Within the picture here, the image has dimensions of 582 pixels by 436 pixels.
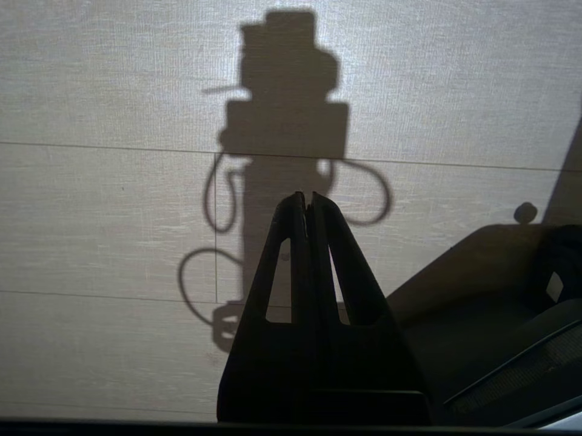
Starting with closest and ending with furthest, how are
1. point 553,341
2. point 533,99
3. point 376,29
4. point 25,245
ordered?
point 553,341 < point 376,29 < point 533,99 < point 25,245

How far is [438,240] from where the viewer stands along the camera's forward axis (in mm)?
482

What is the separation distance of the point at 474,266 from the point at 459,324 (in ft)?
0.272

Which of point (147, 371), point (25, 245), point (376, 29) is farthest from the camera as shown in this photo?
point (147, 371)

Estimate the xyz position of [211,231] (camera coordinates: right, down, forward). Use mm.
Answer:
(-96, 16, 468)

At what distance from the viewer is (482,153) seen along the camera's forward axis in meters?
0.445

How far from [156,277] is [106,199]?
0.115 meters

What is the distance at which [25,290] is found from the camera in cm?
49.8

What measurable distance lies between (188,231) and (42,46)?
9.67 inches

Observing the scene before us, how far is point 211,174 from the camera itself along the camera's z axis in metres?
0.443

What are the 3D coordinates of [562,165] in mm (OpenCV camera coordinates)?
(303, -59, 454)

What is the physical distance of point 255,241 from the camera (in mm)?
475

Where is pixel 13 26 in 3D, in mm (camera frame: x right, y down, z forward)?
(-281, -194, 382)

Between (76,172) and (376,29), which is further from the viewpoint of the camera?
(76,172)

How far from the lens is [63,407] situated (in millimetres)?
577

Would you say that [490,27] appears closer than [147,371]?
Yes

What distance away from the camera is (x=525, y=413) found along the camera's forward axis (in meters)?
0.274

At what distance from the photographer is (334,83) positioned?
0.413 m

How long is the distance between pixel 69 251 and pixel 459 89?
0.490 m

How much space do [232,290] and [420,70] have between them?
1.092ft

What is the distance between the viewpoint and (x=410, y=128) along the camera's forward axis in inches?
17.03

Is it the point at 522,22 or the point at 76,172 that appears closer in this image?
the point at 522,22

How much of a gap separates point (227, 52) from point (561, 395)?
39.9cm
